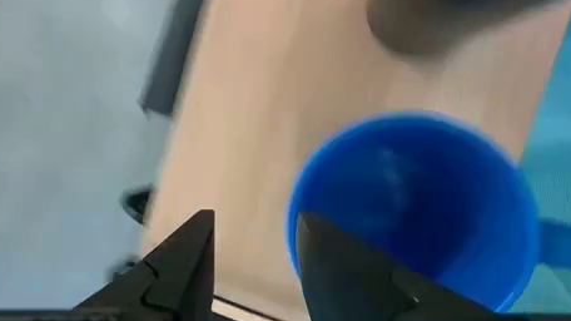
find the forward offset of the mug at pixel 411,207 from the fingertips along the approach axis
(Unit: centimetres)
11.1 centimetres.
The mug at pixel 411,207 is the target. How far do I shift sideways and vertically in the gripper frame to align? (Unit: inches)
Right: 3.7 inches, down: 1.9 inches.
